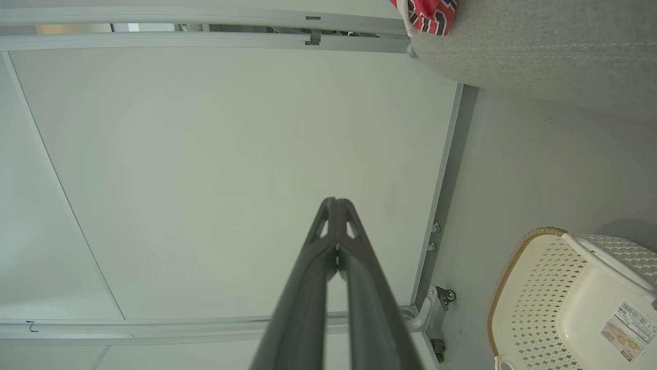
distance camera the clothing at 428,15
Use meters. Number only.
0.233
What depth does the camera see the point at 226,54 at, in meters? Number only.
0.620
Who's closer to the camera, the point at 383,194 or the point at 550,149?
point at 550,149
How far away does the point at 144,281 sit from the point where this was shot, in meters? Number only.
0.890
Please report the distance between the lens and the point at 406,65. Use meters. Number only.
0.659
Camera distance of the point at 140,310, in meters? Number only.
0.948
